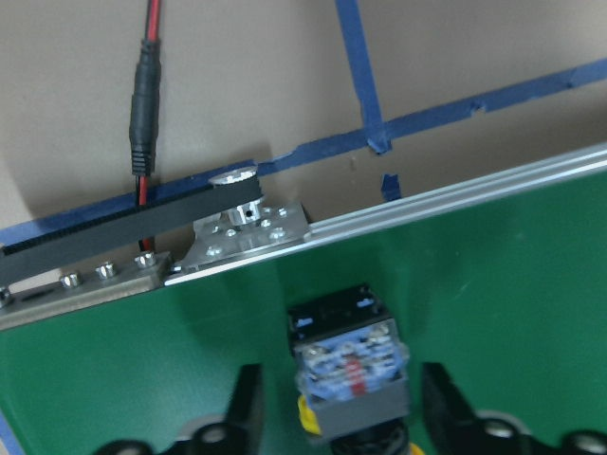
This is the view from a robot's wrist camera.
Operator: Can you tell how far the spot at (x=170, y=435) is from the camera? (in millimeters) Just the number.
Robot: 176
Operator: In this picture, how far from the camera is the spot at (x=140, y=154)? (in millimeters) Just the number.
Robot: 203
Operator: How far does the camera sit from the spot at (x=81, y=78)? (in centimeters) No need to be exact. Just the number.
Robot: 20
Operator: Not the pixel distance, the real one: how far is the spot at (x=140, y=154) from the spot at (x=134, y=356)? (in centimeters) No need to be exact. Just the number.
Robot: 9
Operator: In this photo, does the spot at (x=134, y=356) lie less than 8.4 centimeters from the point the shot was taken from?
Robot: Nope.
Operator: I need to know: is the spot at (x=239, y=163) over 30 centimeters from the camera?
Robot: Nope.
